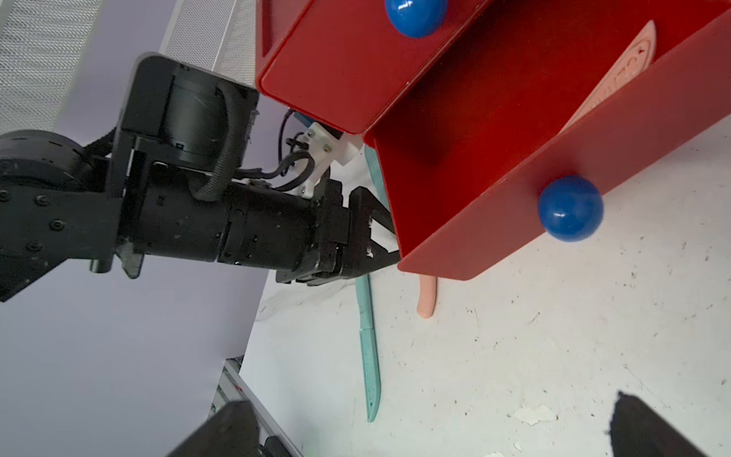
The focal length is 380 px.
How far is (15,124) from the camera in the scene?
42.2cm

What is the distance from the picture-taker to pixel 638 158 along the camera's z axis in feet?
0.543

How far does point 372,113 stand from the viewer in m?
0.242

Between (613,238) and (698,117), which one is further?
(613,238)

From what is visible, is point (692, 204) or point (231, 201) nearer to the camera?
point (692, 204)

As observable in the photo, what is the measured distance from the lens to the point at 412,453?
0.358 meters

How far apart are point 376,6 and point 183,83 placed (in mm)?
130

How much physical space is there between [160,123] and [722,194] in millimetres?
350

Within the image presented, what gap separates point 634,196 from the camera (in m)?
0.243

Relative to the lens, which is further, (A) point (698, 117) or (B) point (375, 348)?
(B) point (375, 348)

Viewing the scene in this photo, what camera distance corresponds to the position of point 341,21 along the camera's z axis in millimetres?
193

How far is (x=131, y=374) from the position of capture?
65.1cm

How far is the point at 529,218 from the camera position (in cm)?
19.6

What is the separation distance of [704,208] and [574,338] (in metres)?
0.118

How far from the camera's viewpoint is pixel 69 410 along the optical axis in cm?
61.8

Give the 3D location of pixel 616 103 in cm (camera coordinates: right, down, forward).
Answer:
(10.0, -4.6, 13.3)

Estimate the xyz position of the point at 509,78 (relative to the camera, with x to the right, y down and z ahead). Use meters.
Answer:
(0.104, -0.101, 0.251)

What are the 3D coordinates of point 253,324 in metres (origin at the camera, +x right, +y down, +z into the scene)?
(-0.193, 0.159, 0.741)

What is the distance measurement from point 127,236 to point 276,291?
15.53 inches

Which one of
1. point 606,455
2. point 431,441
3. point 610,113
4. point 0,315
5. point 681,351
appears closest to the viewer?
point 610,113

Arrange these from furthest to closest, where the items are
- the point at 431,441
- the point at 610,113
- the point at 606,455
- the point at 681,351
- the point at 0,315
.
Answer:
the point at 0,315 > the point at 431,441 > the point at 606,455 > the point at 681,351 > the point at 610,113

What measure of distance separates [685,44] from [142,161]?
0.939 ft

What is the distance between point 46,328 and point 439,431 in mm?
541
